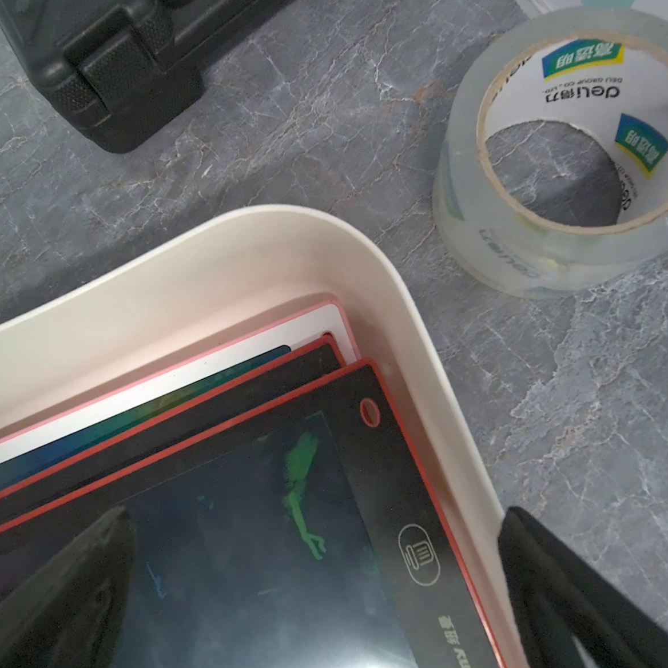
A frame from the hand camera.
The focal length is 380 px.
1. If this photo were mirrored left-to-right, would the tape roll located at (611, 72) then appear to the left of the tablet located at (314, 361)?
yes
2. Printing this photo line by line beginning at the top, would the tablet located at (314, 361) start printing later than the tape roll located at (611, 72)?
yes
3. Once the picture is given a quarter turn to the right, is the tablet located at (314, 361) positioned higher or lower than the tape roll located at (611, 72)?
higher
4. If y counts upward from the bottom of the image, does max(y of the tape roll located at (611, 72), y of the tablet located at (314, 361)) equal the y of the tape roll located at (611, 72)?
yes
